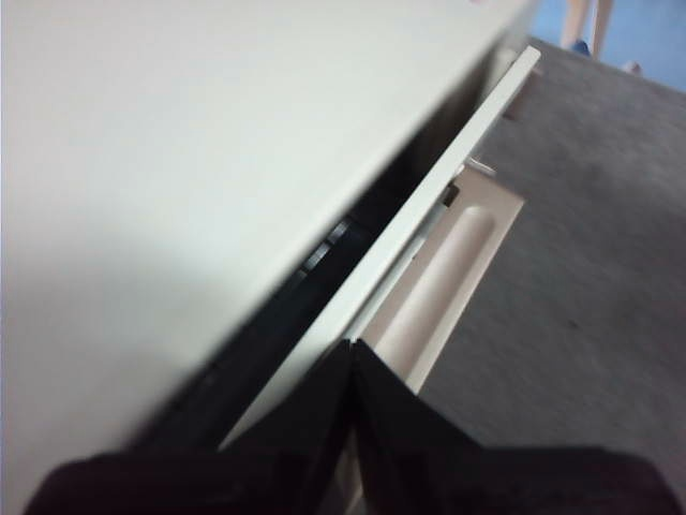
Input: Relative to the TCP, is the handle located at (449, 283) off to the right? Return JSON.
Output: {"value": true}
Input: How deep is the handle located at (449, 283) relative to the fingertips, in the gripper's pointing direction in m? Return JSON.
Output: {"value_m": 0.038}
